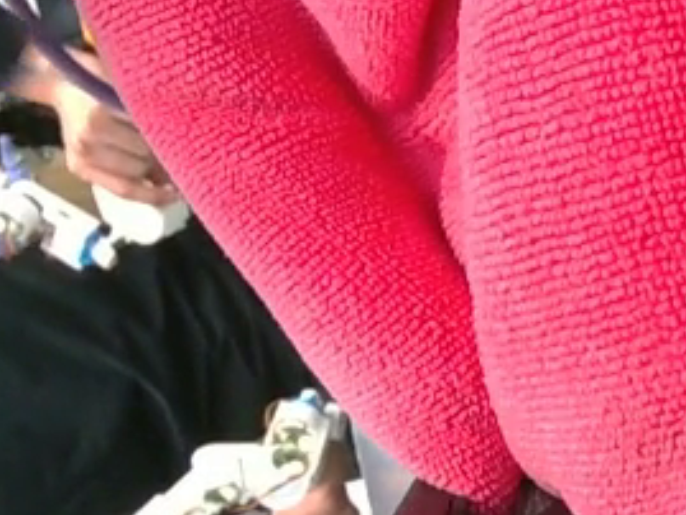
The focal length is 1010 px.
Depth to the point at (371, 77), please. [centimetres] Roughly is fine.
The depth is 12 centimetres.
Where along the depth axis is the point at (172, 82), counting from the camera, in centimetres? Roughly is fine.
12 centimetres, roughly.
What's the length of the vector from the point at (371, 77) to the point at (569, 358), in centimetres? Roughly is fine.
Close to 4 centimetres.
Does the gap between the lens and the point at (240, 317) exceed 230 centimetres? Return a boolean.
False
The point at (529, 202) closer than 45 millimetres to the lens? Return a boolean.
False
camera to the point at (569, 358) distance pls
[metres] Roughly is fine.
The camera is 0.10 metres from the point at (569, 358).
